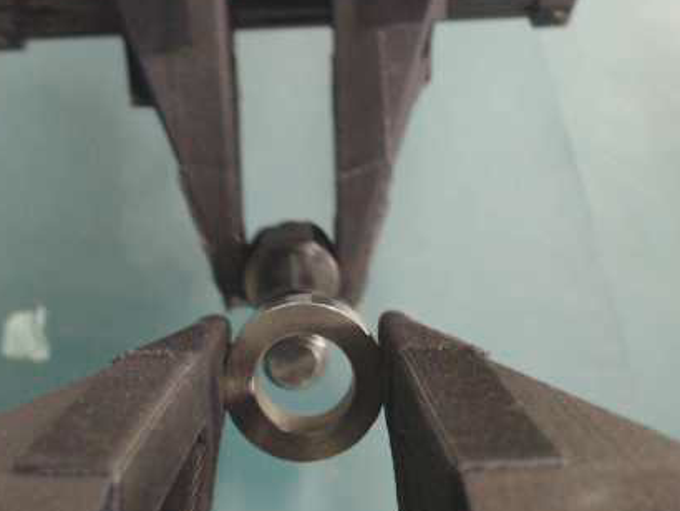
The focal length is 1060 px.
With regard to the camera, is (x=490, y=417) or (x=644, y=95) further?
(x=644, y=95)

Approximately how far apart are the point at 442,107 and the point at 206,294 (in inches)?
4.63

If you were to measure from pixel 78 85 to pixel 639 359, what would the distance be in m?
0.184

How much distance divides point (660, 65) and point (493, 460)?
33.5 cm

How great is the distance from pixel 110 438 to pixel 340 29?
94mm

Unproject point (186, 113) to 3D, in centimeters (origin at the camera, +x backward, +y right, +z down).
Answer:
(-17.4, -2.5, -2.3)

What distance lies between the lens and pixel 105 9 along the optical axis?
7.74 inches

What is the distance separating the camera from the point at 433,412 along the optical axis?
0.378ft

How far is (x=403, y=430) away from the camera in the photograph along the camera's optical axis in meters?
0.136

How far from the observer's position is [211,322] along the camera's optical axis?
156 mm

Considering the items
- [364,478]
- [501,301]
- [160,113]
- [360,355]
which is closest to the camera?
[360,355]

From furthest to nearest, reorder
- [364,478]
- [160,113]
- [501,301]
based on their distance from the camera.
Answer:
[501,301] → [364,478] → [160,113]

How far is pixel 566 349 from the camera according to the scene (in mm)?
300

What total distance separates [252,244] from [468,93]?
0.202 meters

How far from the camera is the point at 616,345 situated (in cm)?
30.6

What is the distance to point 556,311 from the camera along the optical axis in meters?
0.309

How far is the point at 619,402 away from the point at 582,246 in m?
0.056

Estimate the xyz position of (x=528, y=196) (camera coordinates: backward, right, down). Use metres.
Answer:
(-0.337, 0.060, -0.019)

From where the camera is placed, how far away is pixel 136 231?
0.288 m

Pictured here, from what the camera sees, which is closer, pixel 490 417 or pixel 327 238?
pixel 490 417

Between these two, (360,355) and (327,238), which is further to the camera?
(327,238)

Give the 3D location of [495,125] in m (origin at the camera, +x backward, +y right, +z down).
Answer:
(-0.355, 0.052, -0.044)

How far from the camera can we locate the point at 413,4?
175 millimetres
